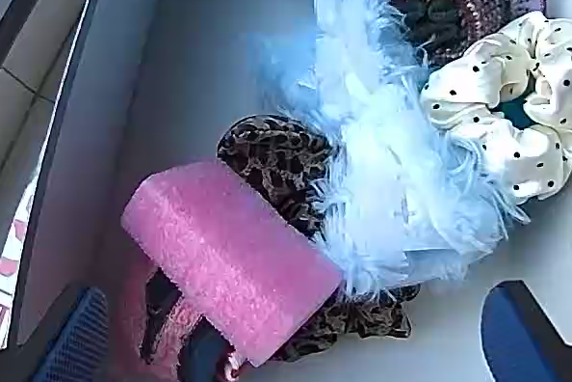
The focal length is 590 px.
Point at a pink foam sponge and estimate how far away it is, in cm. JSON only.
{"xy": [257, 280], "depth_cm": 17.8}
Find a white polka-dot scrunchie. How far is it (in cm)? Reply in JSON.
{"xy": [546, 63], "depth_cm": 21.4}
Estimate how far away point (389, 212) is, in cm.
20.3
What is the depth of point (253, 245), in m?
0.190
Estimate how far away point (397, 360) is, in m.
0.259
